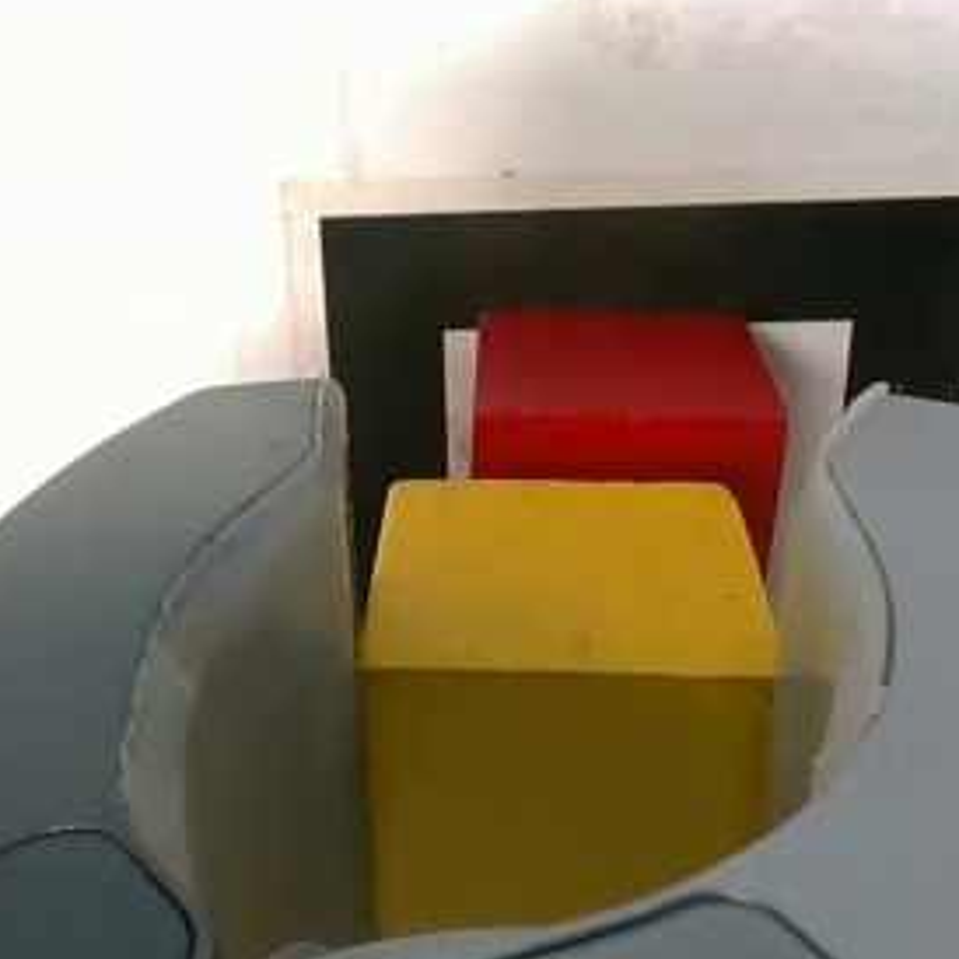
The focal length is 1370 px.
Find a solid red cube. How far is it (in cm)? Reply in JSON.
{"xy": [589, 397], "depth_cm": 17.7}
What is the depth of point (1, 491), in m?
0.232
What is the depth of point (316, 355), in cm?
21.4
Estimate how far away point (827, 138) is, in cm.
19.2
